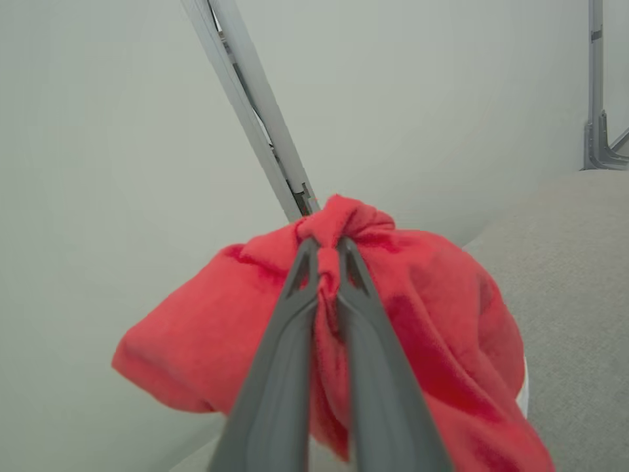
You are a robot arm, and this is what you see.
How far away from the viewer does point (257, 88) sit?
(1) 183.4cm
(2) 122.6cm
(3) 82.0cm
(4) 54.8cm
(4) 54.8cm
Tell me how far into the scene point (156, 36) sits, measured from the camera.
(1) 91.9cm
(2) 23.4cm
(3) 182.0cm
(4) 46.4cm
(4) 46.4cm
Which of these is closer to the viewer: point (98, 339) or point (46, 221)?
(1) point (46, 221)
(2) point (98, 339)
(1) point (46, 221)
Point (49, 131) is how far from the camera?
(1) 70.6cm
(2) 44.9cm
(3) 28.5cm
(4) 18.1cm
(2) 44.9cm
